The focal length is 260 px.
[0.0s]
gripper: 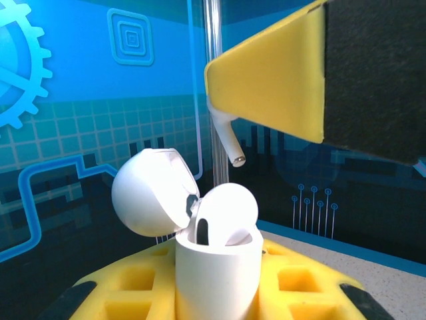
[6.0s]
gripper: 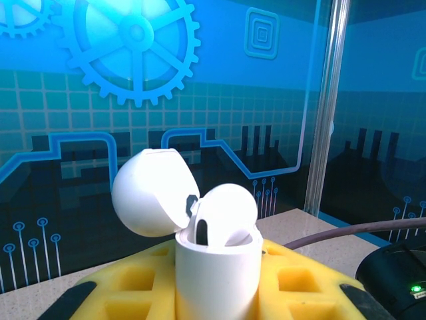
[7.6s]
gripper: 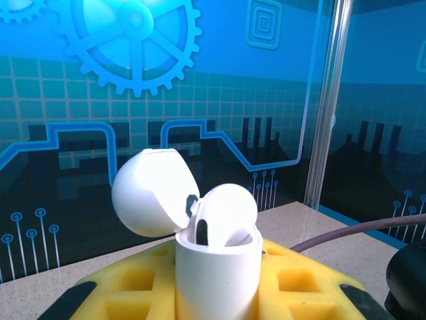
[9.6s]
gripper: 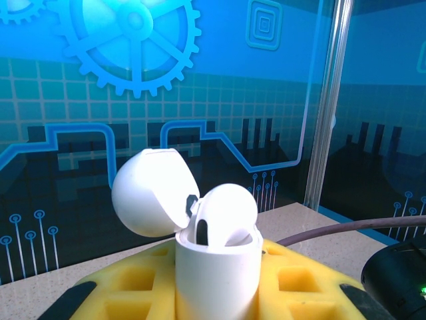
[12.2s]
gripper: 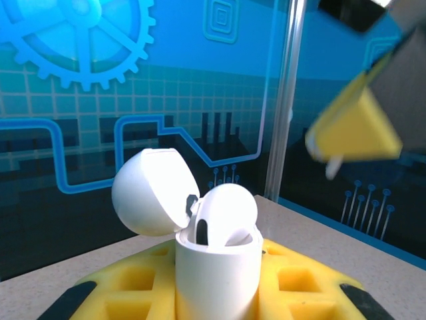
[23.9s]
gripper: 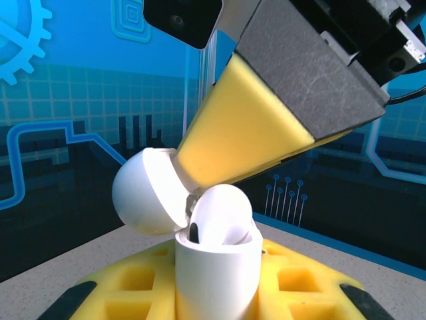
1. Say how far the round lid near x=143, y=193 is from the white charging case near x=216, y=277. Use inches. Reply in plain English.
1.2 in or so.
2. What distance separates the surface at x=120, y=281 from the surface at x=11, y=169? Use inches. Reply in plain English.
Estimated: 20.7 in.
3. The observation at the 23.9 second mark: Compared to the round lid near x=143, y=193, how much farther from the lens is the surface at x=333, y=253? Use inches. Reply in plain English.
I'd say 22.3 in.
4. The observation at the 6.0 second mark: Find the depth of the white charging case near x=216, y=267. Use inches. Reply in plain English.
2.1 in, roughly.
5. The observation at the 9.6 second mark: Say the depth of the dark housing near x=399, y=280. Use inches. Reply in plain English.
5.9 in, roughly.
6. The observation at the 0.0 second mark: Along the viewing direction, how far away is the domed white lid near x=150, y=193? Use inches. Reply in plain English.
Maybe 2.1 in.
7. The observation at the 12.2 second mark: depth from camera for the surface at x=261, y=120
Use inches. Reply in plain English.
The camera is 33.1 in from the surface at x=261, y=120.
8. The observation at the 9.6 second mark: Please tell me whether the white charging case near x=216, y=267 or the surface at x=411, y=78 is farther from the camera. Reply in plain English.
The surface at x=411, y=78 is deeper.
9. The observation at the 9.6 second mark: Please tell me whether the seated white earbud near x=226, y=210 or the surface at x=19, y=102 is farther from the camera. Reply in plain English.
The surface at x=19, y=102, it's more distant.
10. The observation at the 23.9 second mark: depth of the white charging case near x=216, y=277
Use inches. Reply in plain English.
I'd estimate 2.4 in.
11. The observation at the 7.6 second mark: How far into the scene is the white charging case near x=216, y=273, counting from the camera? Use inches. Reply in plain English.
Around 2.1 in.
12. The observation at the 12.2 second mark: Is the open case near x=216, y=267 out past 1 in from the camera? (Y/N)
Y.
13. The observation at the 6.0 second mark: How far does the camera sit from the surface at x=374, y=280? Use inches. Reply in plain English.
6.5 in from the camera.
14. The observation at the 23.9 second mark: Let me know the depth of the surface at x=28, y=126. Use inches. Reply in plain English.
It's roughly 18.9 in from the lens.
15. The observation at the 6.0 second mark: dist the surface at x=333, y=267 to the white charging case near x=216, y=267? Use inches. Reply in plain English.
About 25.7 in apart.
